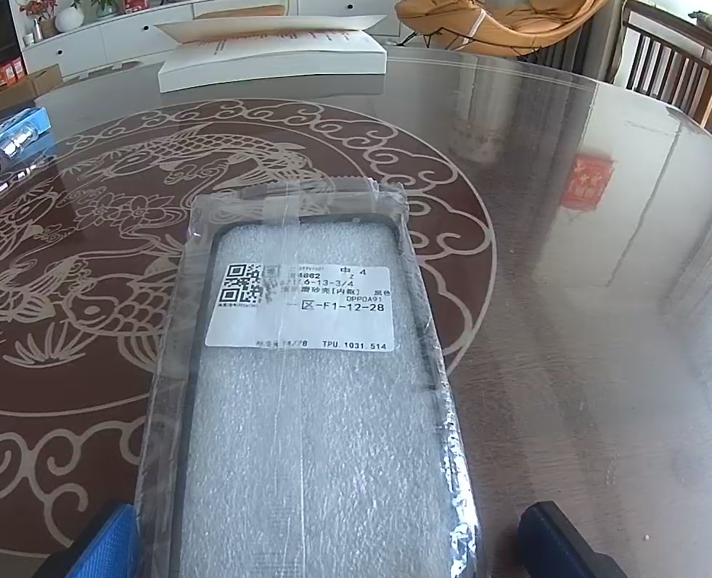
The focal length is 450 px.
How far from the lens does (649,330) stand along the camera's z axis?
16.6cm

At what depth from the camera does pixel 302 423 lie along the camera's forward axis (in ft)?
0.363

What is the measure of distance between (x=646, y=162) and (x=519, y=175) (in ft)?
0.552

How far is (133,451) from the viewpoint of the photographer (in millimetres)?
115

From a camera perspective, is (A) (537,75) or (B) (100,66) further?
(B) (100,66)

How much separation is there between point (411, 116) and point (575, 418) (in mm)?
241

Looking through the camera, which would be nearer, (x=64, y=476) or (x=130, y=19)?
(x=64, y=476)

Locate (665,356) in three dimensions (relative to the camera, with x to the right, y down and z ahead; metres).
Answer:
(0.132, 0.021, 0.156)

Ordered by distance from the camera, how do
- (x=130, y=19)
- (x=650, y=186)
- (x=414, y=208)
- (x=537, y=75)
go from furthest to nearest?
(x=130, y=19), (x=537, y=75), (x=650, y=186), (x=414, y=208)

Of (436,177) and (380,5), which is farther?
(380,5)

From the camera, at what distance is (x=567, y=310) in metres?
0.169

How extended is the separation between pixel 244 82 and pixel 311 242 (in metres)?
0.275

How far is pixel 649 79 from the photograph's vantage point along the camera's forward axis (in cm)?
161.5

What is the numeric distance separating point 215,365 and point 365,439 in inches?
1.92

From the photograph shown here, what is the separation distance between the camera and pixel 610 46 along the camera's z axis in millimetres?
1795

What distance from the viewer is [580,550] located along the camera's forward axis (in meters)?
0.075

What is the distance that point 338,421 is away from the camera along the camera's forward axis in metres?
0.112

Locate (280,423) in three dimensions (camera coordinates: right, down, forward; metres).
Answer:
(-0.019, 0.034, 0.111)

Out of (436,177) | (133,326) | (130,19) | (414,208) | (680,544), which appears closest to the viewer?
(680,544)

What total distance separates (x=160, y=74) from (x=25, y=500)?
0.365 metres

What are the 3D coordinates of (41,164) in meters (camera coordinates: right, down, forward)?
(-0.228, -0.106, 0.266)

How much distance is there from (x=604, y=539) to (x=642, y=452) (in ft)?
0.123

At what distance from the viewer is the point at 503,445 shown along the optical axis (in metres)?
0.124
